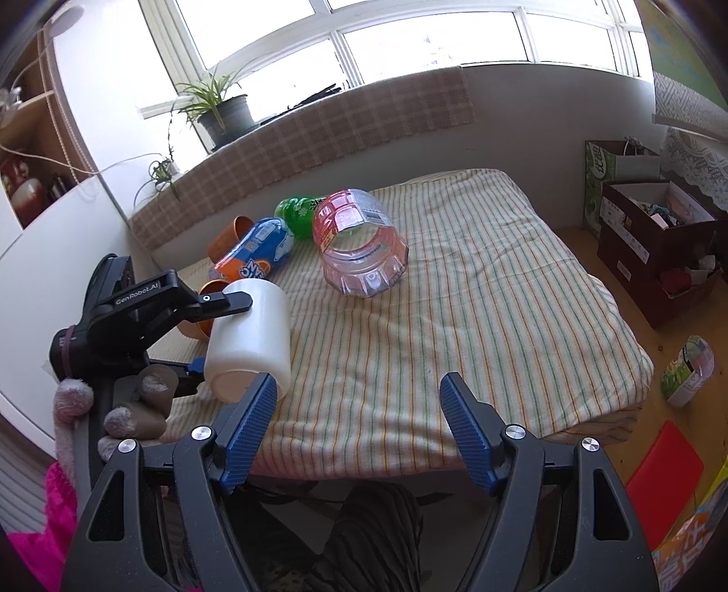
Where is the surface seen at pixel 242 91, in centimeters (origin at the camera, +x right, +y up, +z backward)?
(-54.9, 99.8, -96.1)

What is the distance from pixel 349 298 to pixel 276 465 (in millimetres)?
170

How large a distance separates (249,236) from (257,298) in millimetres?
157

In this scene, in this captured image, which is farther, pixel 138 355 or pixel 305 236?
pixel 305 236

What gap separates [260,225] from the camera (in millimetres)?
358

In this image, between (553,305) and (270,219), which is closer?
(553,305)

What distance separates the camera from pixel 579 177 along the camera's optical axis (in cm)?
47.2

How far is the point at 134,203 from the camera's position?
61.6 centimetres

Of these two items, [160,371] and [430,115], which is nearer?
[160,371]

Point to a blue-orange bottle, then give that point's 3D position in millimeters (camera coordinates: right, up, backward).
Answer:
(255,255), at (-130, 59, -334)

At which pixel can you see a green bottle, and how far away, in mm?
(296,214), 373 mm

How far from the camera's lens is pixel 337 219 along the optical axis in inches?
9.46

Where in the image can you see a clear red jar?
(360, 246)

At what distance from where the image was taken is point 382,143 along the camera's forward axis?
484 mm

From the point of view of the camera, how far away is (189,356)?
31.0cm

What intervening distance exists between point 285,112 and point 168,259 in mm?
561

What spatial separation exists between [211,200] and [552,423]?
0.717m

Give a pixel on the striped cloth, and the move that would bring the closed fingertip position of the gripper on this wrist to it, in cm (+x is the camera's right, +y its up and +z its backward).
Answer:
[478, 319], offset (9.2, 2.4, -7.6)

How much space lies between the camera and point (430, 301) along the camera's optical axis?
235 millimetres

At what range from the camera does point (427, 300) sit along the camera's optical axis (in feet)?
0.775

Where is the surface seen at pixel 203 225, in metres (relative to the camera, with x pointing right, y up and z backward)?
(-0.395, 0.197, -0.615)

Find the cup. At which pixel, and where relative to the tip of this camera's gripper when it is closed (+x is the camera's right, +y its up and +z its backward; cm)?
(250,337), offset (-8.1, 1.1, -6.6)
